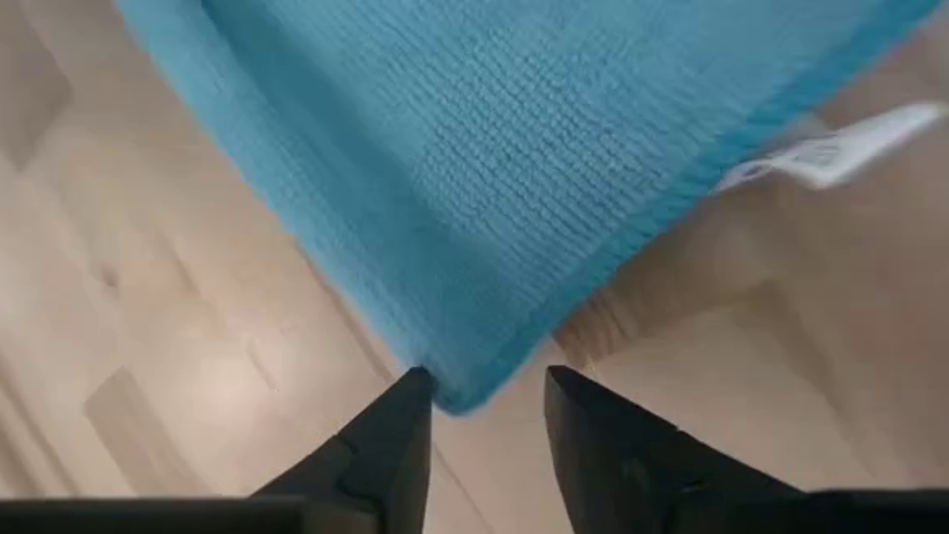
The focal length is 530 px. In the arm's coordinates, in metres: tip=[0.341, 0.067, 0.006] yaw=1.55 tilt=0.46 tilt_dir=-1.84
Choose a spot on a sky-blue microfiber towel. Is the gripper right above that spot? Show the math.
Sky-blue microfiber towel: pixel (472, 140)
Spot straight below the gripper: (496, 374)
Error right in the picture ~ -0.009 m
Error up in the picture ~ 0.049 m
Picture right, in the arm's axes = (cos(yaw), sin(yaw)) = (cos(1.55), sin(1.55)) = (0.021, 1.000)
Picture up, in the arm's axes = (-sin(yaw), cos(yaw)) = (-1.000, 0.021)
Move = error right * picture right + error up * picture up = -0.009 * (0.021, 1.000) + 0.049 * (-1.000, 0.021) = (-0.049, -0.008) m
Goal = tip + move = (0.341, 0.067) + (-0.049, -0.008) = (0.292, 0.059) m
Distance to move = sqrt((-0.049)**2 + (-0.008)**2) = 0.050 m
Lined up (within 0.02 m)? 0.050 >= 0.02, so no
